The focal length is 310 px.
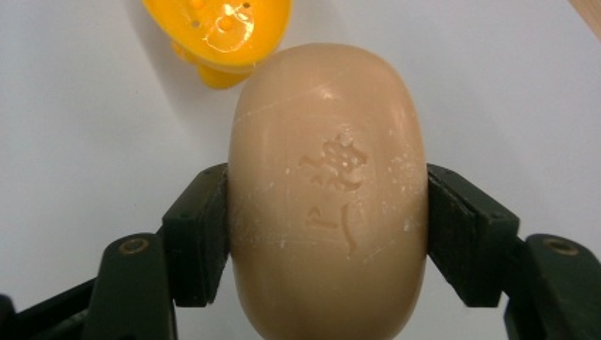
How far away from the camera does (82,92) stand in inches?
7.25

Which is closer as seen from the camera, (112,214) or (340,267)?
(340,267)

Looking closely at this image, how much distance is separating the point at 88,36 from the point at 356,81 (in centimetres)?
19.6

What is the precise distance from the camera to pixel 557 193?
0.629ft

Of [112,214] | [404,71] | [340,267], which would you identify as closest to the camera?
[340,267]

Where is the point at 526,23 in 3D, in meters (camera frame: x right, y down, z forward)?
(0.160, -0.104, 0.217)

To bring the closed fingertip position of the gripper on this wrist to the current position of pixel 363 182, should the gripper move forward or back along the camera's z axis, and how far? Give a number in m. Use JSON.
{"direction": "back", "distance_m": 0.040}

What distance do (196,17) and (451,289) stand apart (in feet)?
0.64

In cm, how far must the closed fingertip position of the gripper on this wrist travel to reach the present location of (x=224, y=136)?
9.4

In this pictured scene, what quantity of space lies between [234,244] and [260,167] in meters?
0.02

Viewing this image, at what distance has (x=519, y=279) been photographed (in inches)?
2.47

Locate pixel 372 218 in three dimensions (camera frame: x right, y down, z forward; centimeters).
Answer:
(1.7, 1.1, 7.2)

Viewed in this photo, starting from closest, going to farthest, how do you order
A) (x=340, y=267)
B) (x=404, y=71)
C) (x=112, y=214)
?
(x=340, y=267)
(x=112, y=214)
(x=404, y=71)

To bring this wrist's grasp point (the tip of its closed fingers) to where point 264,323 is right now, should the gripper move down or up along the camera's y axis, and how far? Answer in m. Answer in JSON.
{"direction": "down", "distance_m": 0.032}

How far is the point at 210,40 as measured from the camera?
140 mm

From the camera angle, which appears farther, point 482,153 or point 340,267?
point 482,153

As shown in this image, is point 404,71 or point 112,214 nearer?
point 112,214

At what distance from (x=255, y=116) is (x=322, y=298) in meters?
0.05

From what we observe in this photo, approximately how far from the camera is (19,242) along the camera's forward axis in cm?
16.5

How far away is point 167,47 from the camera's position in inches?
7.64

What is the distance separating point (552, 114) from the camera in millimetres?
203

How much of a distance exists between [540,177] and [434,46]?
0.11 metres

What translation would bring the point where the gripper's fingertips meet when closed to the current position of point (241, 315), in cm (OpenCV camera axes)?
(-4.0, 7.2, 5.3)

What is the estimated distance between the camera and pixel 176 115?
0.609 feet

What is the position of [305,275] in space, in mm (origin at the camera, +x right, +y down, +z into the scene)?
(1, 25, 71)

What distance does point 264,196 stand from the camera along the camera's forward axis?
7.3 centimetres

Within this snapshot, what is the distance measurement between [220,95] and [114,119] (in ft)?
0.21
